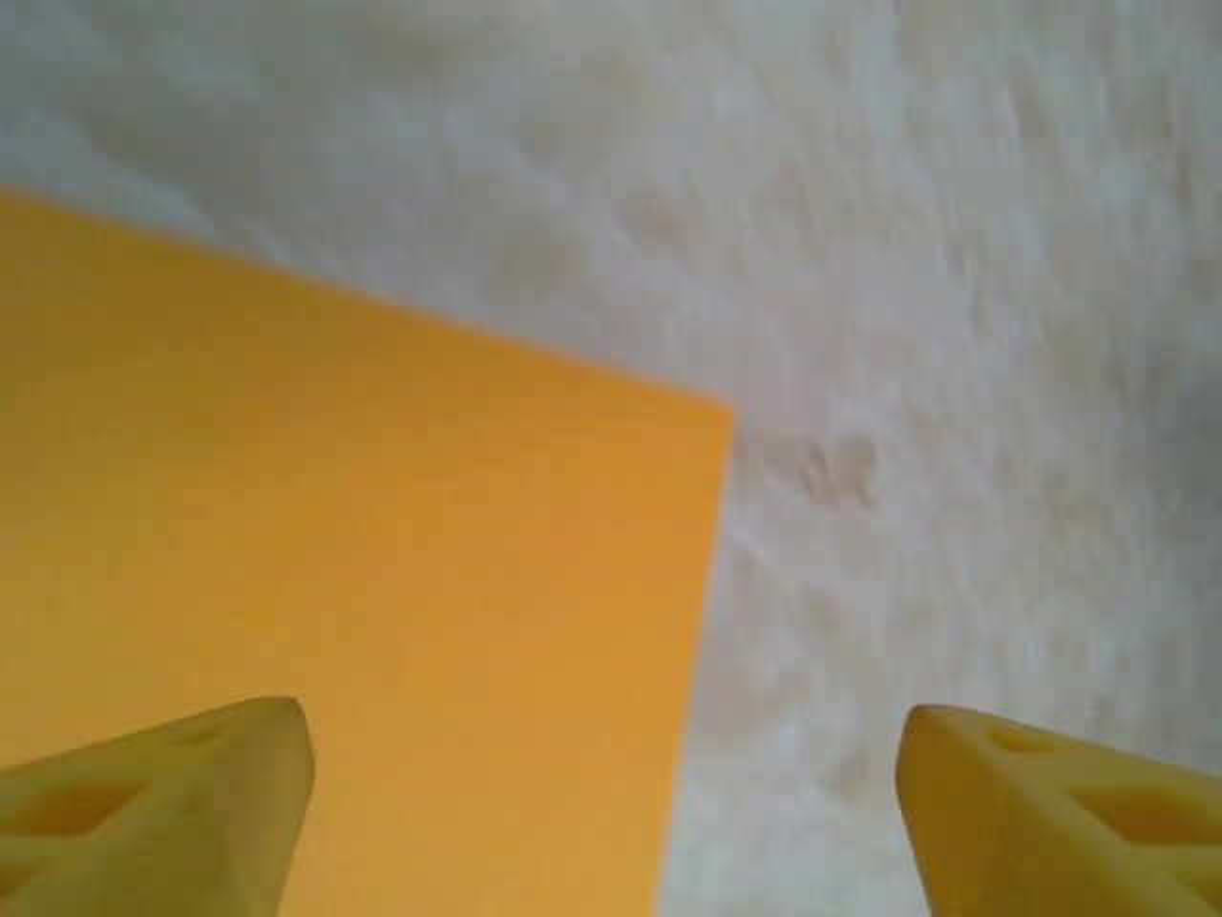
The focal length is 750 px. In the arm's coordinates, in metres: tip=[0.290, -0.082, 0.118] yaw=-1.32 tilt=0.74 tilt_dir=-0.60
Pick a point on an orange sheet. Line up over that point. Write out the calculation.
Orange sheet: at (281, 486)
Spot straight below the gripper: (357, 606)
Offset right in the picture ≈ -0.017 m
Offset up in the picture ≈ 0.029 m
Picture right, in the arm's axes = (cos(yaw), sin(yaw)) = (cos(-1.32), sin(-1.32)) = (0.248, -0.969)
Picture up, in the arm's axes = (-sin(yaw), cos(yaw)) = (0.969, 0.248)
Move = offset right * picture right + offset up * picture up = -0.017 * (0.248, -0.969) + 0.029 * (0.969, 0.248) = (0.024, 0.024) m
Target = tip + move = (0.290, -0.082) + (0.024, 0.024) = (0.314, -0.058) m
Distance to move = sqrt(0.024^2 + 0.024^2) = 0.034 m
Lined up before the move (within 0.02 m)? 0.034 >= 0.02, so no
